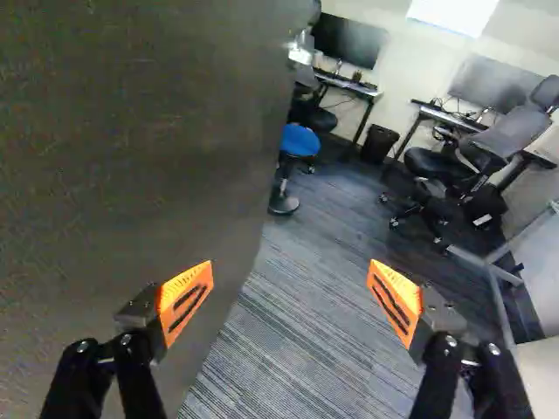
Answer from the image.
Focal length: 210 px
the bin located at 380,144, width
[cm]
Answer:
approximately 31.3 centimeters
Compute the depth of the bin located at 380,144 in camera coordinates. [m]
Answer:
approximately 2.512 meters
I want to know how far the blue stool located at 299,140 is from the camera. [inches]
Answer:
approximately 48.7 inches
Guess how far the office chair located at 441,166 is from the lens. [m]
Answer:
approximately 1.527 meters
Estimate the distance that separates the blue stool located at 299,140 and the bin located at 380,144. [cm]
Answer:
approximately 171.0 centimeters
